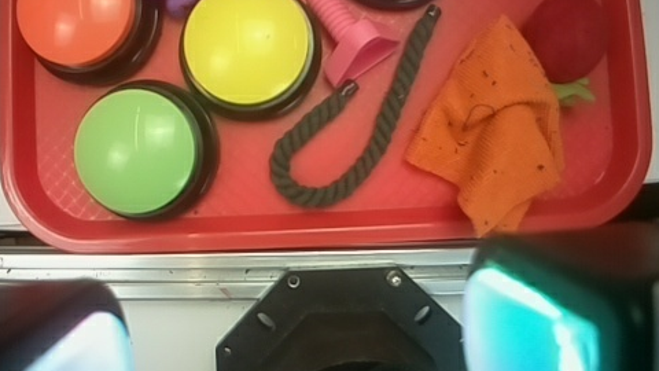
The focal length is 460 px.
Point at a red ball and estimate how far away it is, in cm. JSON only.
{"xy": [567, 33], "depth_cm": 25.3}
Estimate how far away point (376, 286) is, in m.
0.266
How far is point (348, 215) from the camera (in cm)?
28.4
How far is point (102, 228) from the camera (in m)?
0.280
